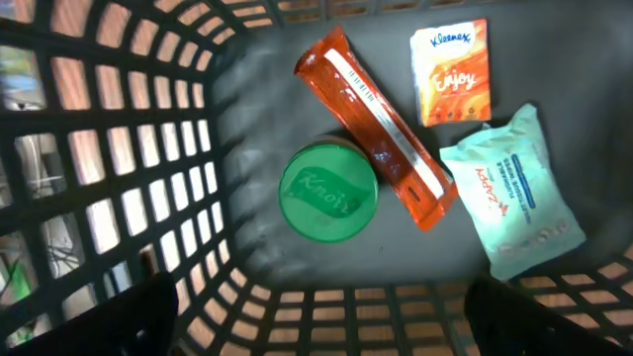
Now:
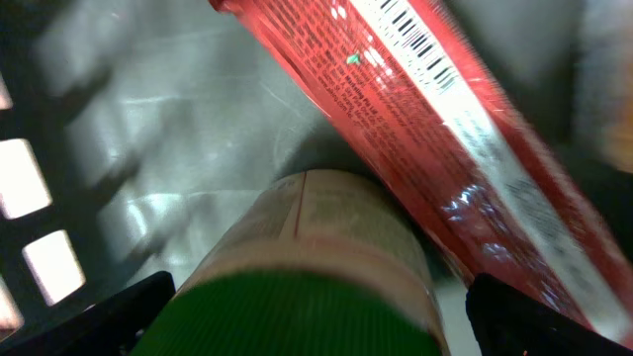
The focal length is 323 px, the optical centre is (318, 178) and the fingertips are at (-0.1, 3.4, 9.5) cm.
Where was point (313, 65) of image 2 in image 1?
[329, 93]
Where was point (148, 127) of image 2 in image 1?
[251, 120]
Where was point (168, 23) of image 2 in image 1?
[268, 76]
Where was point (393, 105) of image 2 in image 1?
[354, 108]
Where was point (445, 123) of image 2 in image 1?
[372, 112]
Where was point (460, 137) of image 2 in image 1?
[377, 117]
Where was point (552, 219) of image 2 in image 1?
[410, 146]
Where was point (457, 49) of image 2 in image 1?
[373, 89]
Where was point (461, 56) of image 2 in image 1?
[374, 91]
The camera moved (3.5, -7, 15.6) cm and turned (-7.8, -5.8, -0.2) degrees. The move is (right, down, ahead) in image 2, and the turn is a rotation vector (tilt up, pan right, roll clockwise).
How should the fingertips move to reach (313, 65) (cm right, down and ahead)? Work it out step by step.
Same point in image 1: (329, 93)
Lens distortion: small
Without the rotation = (329, 93) rotated by (7.8, 5.8, 0.2) degrees = (364, 43)
Parallax in x = 364 - 313 = 51 px
Pixels from centre = 364 - 318 = 46 px
Depth = (focal length * move right - pixels from centre * move ahead) / parallax = (323 * 3.5 - 46 * 15.6) / 51 = (1130.5 - 717.6) / 51 = 412.9 / 51 = 8.1 cm
Right of the camera = (x - centre x) * depth / focal length = (313 - 318) * 8.1 / 323 = -0.1 cm
Down from the camera = (y - centre y) * depth / focal length = (65 - 178) * 8.1 / 323 = -2.8 cm
Offset = (right, down, depth) - fingertips = (-0.1, -2.8, 8.1) - (-0.1, 3.4, 9.5) = (0.0, -6.2, -1.4) cm
If I closed now, would that point be between the fingertips? no
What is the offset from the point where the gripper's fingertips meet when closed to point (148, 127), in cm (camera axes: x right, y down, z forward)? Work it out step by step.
Same point in image 1: (251, 120)
Lens distortion: small
Without the rotation = (251, 120) rotated by (7.8, 5.8, 0.2) degrees = (283, 74)
Parallax in x = 283 - 148 = 135 px
Pixels from centre = 283 - 318 = -35 px
Depth = (focal length * move right - pixels from centre * move ahead) / parallax = (323 * 3.5 - (-35) * 15.6) / 135 = (1130.5 - (-546)) / 135 = 1676.5 / 135 = 12.4 cm
Right of the camera = (x - centre x) * depth / focal length = (148 - 318) * 12.4 / 323 = -6.5 cm
Down from the camera = (y - centre y) * depth / focal length = (127 - 178) * 12.4 / 323 = -2.0 cm
Offset = (right, down, depth) - fingertips = (-6.5, -2.0, 12.4) - (-0.1, 3.4, 9.5) = (-6.4, -5.4, 2.9) cm
If I closed now, would that point be between the fingertips? no
